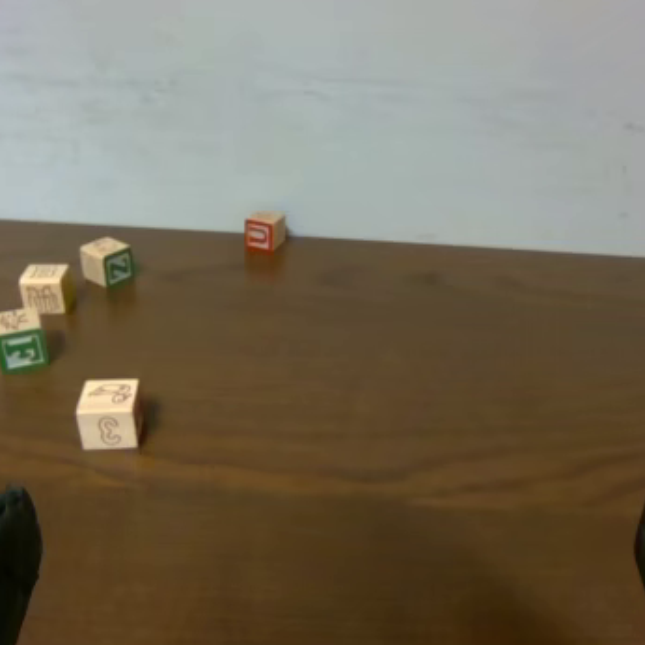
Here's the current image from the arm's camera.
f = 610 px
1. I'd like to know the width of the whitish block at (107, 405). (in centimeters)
Something like 3.4 centimeters.
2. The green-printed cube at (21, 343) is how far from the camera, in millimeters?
Close to 392 millimeters.
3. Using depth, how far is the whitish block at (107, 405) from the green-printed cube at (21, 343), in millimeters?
105 millimeters or so.
